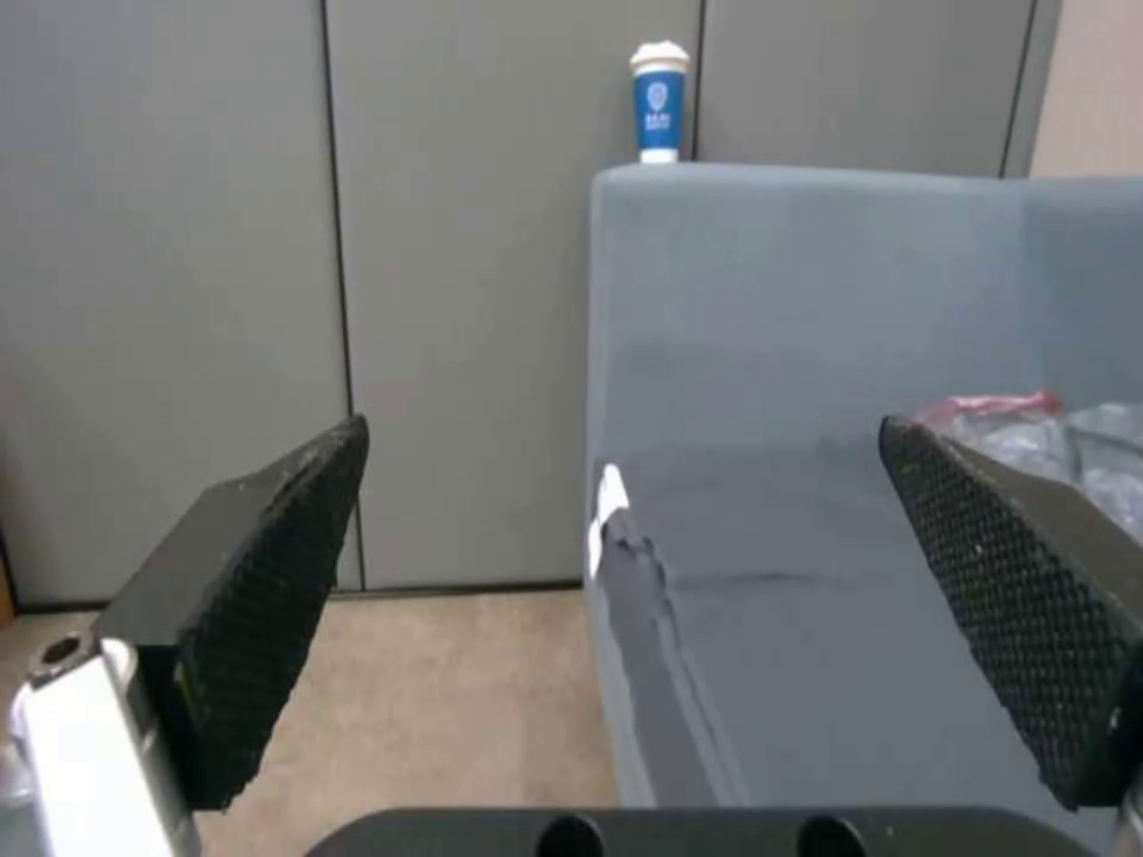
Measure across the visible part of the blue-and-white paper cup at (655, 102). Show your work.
Physical size ~ 7.1 cm
Edges: (635, 102), (684, 102)
Size in pixels = 684 - 635 = 49 px
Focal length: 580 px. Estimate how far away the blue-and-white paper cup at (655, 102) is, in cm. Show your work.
Depth = focal length * physical size / size in pixels = 580 * 7.1 / 49 = 84.0 cm
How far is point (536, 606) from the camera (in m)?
1.060
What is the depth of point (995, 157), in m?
0.979
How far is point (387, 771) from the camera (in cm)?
75.2
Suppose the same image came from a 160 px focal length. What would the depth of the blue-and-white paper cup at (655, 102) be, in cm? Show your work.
Depth = focal length * physical size / size in pixels = 160 * 7.1 / 49 = 23.2 cm
